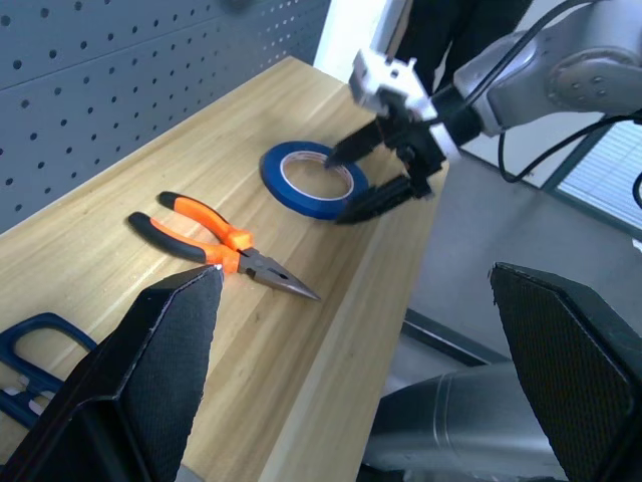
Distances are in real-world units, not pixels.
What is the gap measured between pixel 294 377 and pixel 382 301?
4.04 inches

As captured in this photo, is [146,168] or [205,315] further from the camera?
[146,168]

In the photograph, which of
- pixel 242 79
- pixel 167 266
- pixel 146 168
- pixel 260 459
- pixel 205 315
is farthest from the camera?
pixel 242 79

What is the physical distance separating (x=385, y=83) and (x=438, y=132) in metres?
0.057

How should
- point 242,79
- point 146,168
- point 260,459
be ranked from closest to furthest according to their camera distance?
point 260,459 < point 146,168 < point 242,79

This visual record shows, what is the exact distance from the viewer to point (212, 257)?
29.6 cm

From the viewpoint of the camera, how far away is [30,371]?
0.703ft

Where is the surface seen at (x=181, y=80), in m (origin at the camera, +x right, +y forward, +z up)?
(-0.129, 0.367, 0.151)

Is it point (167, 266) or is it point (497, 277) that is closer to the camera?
point (497, 277)

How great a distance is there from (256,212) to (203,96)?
6.37 inches

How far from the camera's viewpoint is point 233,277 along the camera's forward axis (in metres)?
0.299

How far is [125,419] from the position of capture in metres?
0.059

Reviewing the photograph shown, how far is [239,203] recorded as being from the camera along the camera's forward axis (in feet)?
1.157

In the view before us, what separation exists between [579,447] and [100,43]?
322 mm

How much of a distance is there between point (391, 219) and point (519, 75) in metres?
0.169

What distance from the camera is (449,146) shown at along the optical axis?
31.2cm

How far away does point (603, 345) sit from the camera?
0.063 metres

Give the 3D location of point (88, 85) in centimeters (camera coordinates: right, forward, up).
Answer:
(-16.0, 27.0, 10.8)

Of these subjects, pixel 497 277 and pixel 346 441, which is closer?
pixel 497 277

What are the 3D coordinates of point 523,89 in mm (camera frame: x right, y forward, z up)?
(151, 288, 112)

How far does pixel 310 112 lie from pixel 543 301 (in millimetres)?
454

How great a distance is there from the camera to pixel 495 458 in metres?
0.335

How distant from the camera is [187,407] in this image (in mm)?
79
